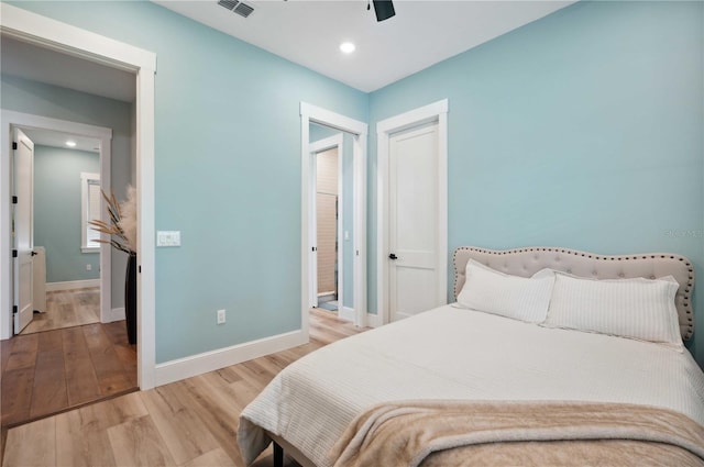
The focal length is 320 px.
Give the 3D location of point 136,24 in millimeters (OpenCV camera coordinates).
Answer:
(-1532, -1489, 2309)

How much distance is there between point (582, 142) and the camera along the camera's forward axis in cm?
237

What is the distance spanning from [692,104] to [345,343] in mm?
2515

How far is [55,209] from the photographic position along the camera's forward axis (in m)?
5.91

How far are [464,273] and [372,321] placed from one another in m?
1.40

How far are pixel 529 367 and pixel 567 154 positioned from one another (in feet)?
5.69

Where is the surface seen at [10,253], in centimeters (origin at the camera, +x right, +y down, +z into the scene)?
(-363, 21, 345)

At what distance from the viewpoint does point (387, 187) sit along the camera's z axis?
3795mm

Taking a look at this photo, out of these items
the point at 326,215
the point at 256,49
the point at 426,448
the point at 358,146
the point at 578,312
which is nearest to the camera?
the point at 426,448

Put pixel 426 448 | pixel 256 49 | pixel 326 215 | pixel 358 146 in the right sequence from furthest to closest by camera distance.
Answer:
pixel 326 215 → pixel 358 146 → pixel 256 49 → pixel 426 448

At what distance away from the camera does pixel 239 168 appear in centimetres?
284

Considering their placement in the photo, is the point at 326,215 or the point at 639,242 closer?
the point at 639,242

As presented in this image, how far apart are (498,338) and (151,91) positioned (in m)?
2.88

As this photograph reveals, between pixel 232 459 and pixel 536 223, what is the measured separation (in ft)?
8.56

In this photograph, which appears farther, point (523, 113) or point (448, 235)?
point (448, 235)

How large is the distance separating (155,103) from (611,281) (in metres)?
3.37

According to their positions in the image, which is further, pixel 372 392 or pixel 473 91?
pixel 473 91

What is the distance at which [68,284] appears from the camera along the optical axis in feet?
20.0

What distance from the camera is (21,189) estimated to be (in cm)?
371

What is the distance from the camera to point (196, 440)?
1790 millimetres

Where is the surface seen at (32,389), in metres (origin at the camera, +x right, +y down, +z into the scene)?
(-2.30, 1.12, 2.33)

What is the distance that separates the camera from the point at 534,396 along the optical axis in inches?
47.6

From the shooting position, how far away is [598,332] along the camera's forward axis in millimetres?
1956
